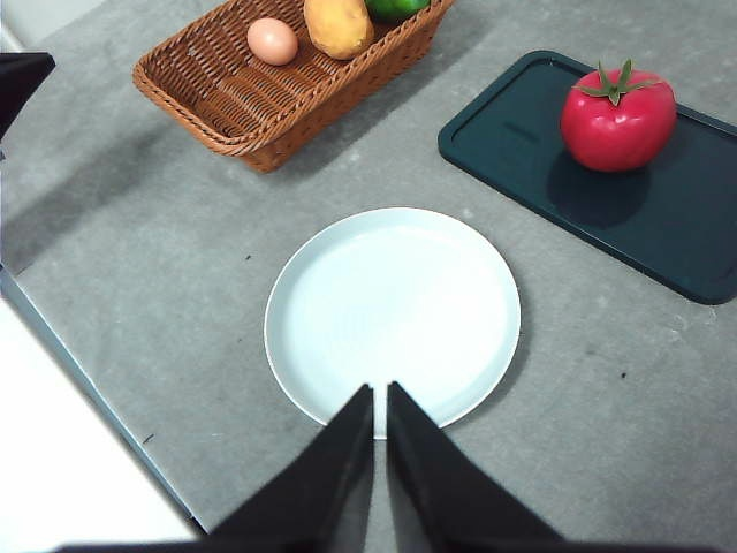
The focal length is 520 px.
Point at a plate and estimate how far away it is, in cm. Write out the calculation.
Location: (392, 312)
Opposite edges: (264, 345), (518, 297)
Size in the image = √((518 − 264)² + (345 − 297)²) = 258 px
Physical size ≈ 18.4 cm
Distance from the camera = focal length × physical size / size in the image = 520 × 18.4 / 258 = 37.1 cm
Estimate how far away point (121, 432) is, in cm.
38.3
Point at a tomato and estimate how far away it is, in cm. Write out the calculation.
Location: (618, 119)
Opposite edges: (568, 93), (665, 143)
Size in the image = √((665 − 568)² + (143 − 93)²) = 109 px
Physical size ≈ 8.0 cm
Distance from the camera = focal length × physical size / size in the image = 520 × 8.0 / 109 = 38.2 cm
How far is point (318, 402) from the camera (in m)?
0.356
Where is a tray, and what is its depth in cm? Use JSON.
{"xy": [645, 220], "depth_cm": 39.7}
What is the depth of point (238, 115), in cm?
52.6
